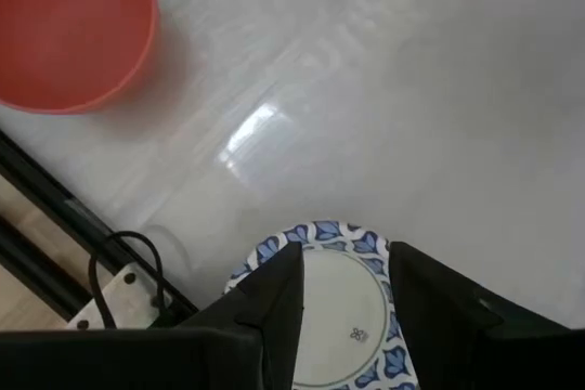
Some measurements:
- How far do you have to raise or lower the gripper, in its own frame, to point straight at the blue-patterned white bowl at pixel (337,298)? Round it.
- Down: 15 cm.
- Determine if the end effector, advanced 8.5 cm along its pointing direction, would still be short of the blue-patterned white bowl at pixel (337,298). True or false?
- True.
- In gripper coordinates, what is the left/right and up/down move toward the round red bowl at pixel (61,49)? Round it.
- Left: 22 cm / up: 7 cm.
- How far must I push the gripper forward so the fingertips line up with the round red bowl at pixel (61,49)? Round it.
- 22 cm.
